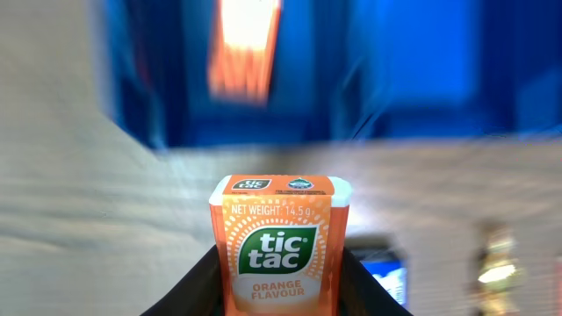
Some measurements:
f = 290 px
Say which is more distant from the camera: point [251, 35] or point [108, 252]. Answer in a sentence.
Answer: As for point [251, 35] and point [108, 252], the farther away is point [108, 252].
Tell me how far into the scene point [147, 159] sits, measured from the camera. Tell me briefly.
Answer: The photo places point [147, 159] at a depth of 19.6 centimeters.
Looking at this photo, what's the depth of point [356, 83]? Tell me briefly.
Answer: The depth of point [356, 83] is 19.1 centimeters.
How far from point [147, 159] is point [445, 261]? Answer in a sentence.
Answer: Measured in 3D, the distance from point [445, 261] to point [147, 159] is 22.4 centimeters.
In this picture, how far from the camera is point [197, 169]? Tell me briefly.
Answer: Point [197, 169] has a depth from the camera of 19.7 centimeters.
